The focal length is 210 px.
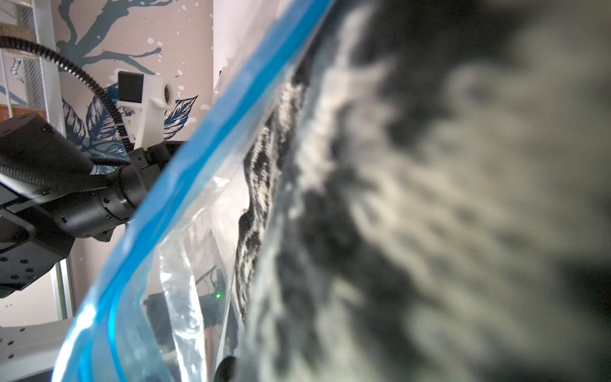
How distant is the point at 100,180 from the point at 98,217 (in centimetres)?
3.7

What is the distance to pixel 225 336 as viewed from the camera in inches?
13.59

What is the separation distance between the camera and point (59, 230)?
0.223 metres

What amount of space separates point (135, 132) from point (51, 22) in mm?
526

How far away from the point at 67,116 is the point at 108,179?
51.2 cm

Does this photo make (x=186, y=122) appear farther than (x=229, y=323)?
Yes

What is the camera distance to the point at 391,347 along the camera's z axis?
0.046 metres

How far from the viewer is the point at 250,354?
6.8 centimetres

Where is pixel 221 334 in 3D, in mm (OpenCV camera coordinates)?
(-139, 223, 352)

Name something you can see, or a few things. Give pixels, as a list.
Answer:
- scarf (430, 198)

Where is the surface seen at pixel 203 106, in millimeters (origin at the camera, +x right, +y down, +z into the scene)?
(-322, -242, 672)

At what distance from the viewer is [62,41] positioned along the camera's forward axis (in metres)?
0.503

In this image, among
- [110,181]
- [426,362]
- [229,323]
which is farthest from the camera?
[229,323]

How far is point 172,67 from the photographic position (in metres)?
0.614

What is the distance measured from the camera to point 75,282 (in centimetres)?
60.2

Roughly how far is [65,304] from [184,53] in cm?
72.9

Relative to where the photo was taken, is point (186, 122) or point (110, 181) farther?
point (186, 122)

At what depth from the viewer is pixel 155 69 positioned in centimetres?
59.6
